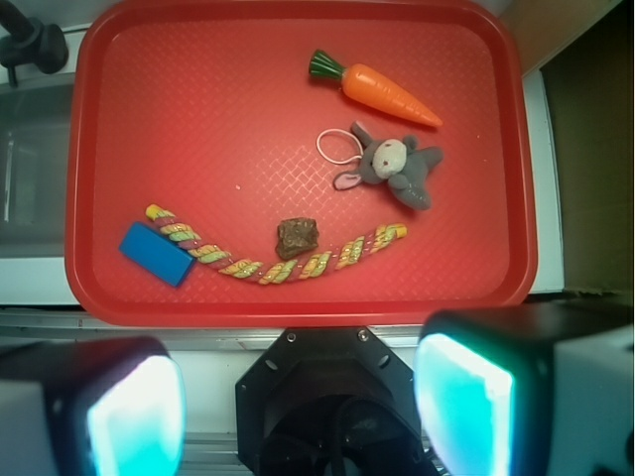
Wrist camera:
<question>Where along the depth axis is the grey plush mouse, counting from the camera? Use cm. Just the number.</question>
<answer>25.8</answer>
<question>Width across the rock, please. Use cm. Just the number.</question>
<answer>3.3</answer>
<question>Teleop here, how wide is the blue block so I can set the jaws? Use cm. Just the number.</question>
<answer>3.1</answer>
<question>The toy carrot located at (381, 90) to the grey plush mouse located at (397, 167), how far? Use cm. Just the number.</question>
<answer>7.2</answer>
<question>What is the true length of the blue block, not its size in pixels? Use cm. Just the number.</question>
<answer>6.3</answer>
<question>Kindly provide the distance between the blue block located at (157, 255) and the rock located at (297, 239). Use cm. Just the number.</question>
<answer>11.9</answer>
